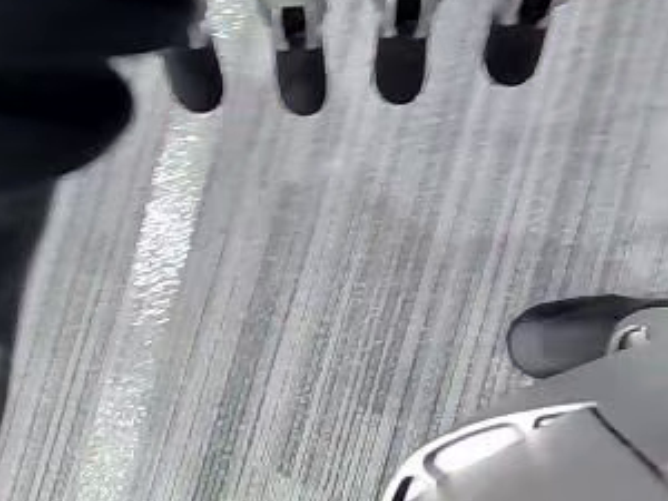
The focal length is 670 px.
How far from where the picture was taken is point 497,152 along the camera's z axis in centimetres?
60.3

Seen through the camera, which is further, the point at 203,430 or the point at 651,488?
the point at 203,430

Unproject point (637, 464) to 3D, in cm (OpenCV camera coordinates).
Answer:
(8.1, 5.7, 19.3)

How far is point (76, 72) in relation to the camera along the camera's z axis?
6.0 centimetres

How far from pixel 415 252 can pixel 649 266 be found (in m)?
0.187

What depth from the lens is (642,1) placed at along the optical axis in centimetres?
58.1

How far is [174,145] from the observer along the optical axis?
679mm

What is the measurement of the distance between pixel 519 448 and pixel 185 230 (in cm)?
51.0

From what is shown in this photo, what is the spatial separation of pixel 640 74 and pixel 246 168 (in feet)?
1.175

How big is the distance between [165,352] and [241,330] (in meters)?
0.084

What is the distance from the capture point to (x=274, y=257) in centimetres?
64.7

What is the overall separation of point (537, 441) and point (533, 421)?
25mm

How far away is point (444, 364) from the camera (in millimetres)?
607

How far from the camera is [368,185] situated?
0.629m

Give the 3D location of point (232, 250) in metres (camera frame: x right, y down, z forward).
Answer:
(-0.100, 0.000, 0.658)

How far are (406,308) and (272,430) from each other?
0.172 metres

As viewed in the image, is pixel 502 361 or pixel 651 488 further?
pixel 502 361

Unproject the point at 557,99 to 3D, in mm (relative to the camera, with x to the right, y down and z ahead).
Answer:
(192, -132, 593)

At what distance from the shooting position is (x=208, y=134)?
67.0 cm

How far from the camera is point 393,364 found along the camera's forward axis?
0.618 meters

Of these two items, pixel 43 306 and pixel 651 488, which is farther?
pixel 43 306
